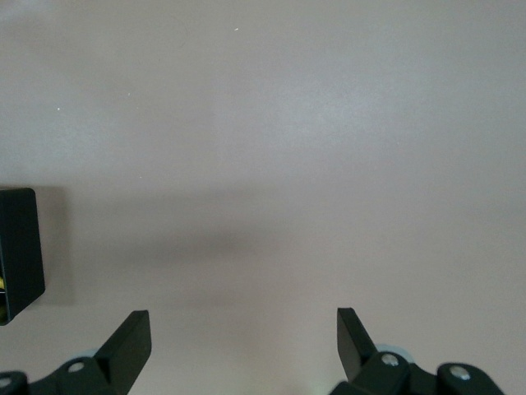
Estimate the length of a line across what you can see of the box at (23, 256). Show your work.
Real span ~ 22.5 cm
Endpoints: (23, 188), (23, 309)
Apparent span = 309 - 188 = 121 px
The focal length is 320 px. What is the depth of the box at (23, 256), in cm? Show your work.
Distance from the camera = focal length * real span / apparent span = 320 * 22.5 / 121 = 59.5 cm
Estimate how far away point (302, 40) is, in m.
0.56
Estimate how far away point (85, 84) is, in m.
0.59
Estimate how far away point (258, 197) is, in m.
0.61
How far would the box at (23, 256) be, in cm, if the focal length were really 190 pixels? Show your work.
Distance from the camera = focal length * real span / apparent span = 190 * 22.5 / 121 = 35.3 cm
